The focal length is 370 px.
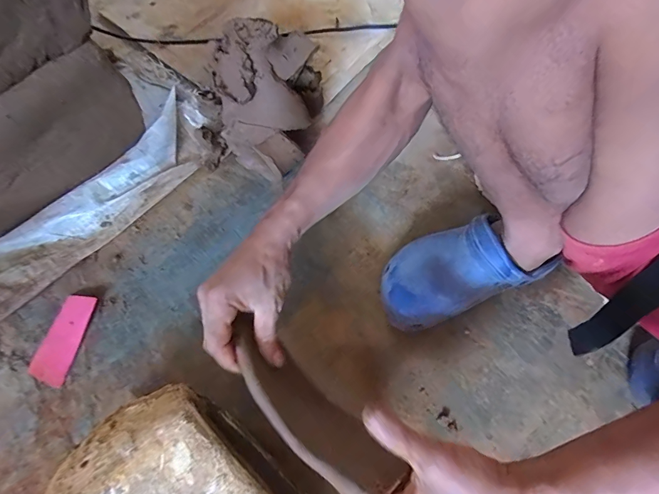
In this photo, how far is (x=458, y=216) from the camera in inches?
21.77

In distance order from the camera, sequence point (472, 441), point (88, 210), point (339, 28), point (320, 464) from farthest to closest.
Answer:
point (339, 28) → point (88, 210) → point (472, 441) → point (320, 464)

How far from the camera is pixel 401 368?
17.94 inches

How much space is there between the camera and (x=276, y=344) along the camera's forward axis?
368mm

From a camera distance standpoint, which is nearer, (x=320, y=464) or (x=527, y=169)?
(x=527, y=169)

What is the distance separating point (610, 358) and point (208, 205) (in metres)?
0.580

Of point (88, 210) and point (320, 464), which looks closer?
point (320, 464)

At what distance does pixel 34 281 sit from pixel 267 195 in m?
0.331

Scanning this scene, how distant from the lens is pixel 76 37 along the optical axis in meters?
0.447

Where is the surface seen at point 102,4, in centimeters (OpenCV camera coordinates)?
(-47.3, -50.5, 77.1)

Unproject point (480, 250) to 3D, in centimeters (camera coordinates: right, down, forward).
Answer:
(17.6, 0.4, 43.3)

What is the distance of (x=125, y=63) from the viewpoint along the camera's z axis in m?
0.681

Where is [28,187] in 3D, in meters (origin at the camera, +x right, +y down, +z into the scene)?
(-0.416, -0.083, 0.511)

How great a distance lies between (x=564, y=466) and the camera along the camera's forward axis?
27.2cm

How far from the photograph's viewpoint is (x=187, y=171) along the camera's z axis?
0.579m

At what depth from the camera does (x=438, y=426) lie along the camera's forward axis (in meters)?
0.423

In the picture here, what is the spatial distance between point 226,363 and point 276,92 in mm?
388

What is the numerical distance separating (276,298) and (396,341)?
19.2 centimetres

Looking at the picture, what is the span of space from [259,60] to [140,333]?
401 mm

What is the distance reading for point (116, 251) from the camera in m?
0.520

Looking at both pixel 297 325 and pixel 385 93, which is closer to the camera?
pixel 385 93

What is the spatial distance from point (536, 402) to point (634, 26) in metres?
0.416

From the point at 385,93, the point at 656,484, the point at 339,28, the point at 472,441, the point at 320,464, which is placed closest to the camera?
the point at 656,484
